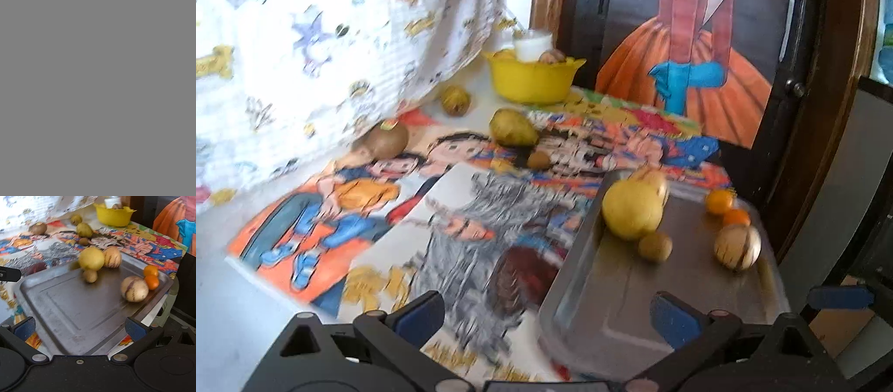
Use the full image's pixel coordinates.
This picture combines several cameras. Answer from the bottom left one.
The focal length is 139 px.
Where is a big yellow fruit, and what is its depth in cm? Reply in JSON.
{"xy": [91, 258], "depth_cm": 28.0}
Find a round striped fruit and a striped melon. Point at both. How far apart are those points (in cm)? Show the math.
Round striped fruit: pixel (134, 288), depth ≈ 21.5 cm
Striped melon: pixel (112, 258), depth ≈ 30.4 cm
Gap across the image ≈ 6.9 cm
Depth gap = 30.4 - 21.5 = 8.9 cm
Distance = √(gap across the image² + depth gap²) = √(6.9² + 8.9²) = 11.3 cm
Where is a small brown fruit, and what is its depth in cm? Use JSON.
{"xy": [90, 275], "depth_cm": 27.0}
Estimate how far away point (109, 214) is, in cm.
57.7
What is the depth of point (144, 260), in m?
0.37
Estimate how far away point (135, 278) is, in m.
0.22
